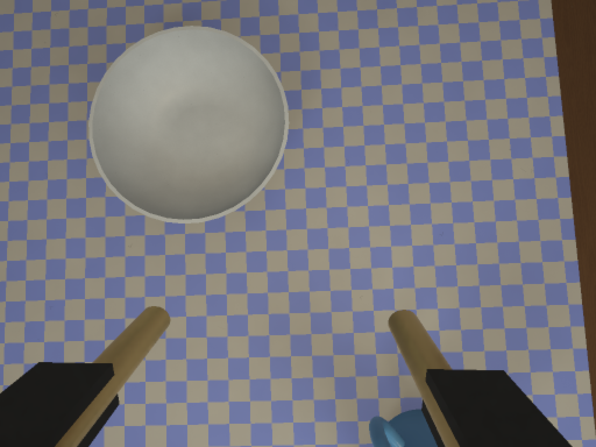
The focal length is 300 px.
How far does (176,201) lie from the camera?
245 mm

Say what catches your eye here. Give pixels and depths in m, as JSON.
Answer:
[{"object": "bowl", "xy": [189, 125], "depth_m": 0.263}]

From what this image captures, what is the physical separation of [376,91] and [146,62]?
19.6cm

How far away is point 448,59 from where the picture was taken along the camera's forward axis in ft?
0.86

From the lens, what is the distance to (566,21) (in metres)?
1.21

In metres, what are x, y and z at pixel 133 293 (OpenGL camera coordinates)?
(-0.143, -0.061, -0.258)

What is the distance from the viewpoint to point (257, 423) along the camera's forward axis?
24.7 cm

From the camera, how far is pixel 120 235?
0.860 ft

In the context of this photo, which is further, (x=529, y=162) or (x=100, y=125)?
(x=529, y=162)

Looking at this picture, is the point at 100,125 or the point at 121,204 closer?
the point at 100,125

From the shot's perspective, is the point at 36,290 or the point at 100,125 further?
the point at 36,290

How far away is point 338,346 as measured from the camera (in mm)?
250

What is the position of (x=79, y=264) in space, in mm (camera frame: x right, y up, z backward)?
(-192, -36, -261)

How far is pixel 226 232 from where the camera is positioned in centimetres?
25.9

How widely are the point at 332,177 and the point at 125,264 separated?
0.647 feet

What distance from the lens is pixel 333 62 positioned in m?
0.27

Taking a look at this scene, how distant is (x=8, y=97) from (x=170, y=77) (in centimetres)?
15.9

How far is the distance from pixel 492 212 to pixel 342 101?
161 millimetres
